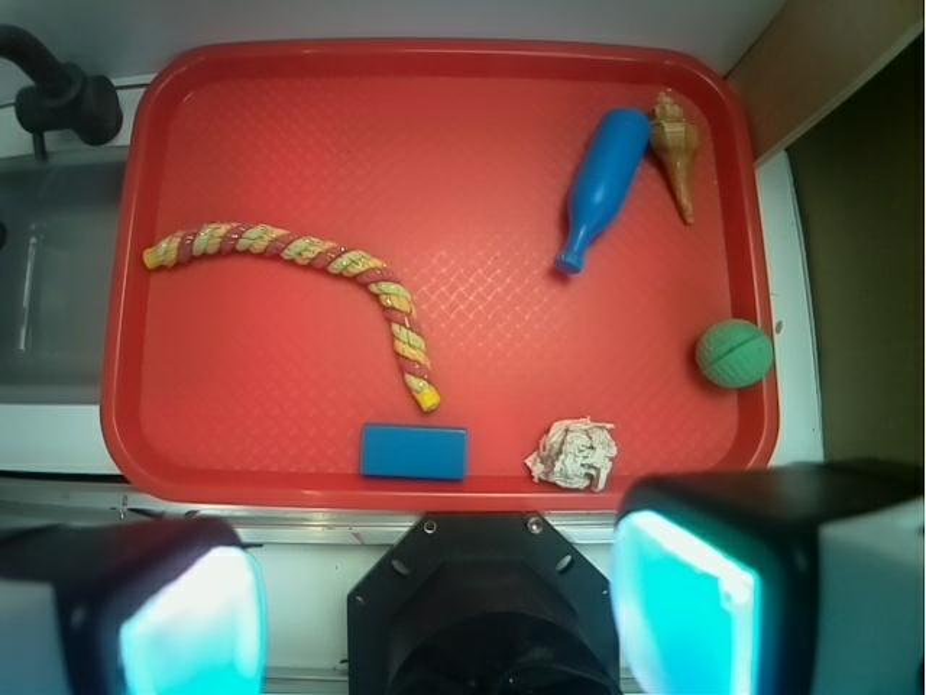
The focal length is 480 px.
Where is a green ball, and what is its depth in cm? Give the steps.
Location: (734, 352)
Endpoints: (696, 354), (773, 354)
Span in the image = 773 - 696 = 77 px
Physical span ~ 4.2 cm
Depth = focal length * physical span / span in the image = 480 * 4.2 / 77 = 26.2 cm
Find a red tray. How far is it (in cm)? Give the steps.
Location: (436, 87)
Endpoints: (112, 276), (766, 276)
Span in the image = 766 - 112 = 654 px
Physical span ~ 40.8 cm
Depth = focal length * physical span / span in the image = 480 * 40.8 / 654 = 29.9 cm
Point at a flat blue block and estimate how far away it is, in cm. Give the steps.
Location: (415, 451)
Endpoints: (361, 449), (467, 455)
Span in the image = sqrt((467 - 361)**2 + (455 - 449)**2) = 106 px
Physical span ~ 6.2 cm
Depth = focal length * physical span / span in the image = 480 * 6.2 / 106 = 28.1 cm
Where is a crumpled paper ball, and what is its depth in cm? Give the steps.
Location: (575, 453)
Endpoints: (539, 443), (613, 463)
Span in the image = sqrt((613 - 539)**2 + (463 - 443)**2) = 77 px
Physical span ~ 4.3 cm
Depth = focal length * physical span / span in the image = 480 * 4.3 / 77 = 26.8 cm
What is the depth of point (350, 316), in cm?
29.9
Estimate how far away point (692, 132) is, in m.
0.293
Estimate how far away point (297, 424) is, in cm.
29.1
